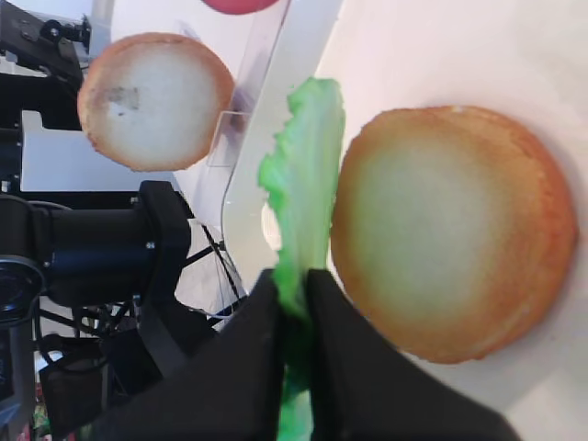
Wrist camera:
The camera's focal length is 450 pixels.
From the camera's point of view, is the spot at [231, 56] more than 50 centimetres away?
no

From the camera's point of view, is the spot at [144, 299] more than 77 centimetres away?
no

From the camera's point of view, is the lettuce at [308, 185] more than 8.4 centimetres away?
yes

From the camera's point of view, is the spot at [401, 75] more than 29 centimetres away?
no

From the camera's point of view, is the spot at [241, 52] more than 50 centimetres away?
no

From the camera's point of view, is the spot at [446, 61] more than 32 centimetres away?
no

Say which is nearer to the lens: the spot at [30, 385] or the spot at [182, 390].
the spot at [182, 390]

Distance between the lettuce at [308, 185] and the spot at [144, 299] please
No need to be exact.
40 centimetres

